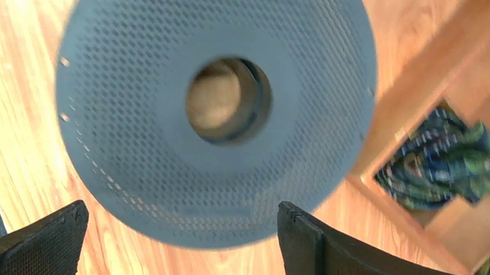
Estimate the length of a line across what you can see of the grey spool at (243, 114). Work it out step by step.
Actual span ≈ 19.5 cm
Endpoints: (60, 114), (371, 114)
Apparent span = 371 - 60 = 311 px
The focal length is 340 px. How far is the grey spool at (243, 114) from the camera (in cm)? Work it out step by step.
Distance = focal length × actual span / apparent span = 340 × 19.5 / 311 = 21.3 cm
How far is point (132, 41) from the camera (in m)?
0.181
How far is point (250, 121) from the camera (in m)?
0.233
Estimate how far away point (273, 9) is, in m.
0.192
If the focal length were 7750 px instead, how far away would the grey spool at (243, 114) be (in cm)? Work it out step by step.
Distance = focal length × actual span / apparent span = 7750 × 19.5 / 311 = 485.9 cm
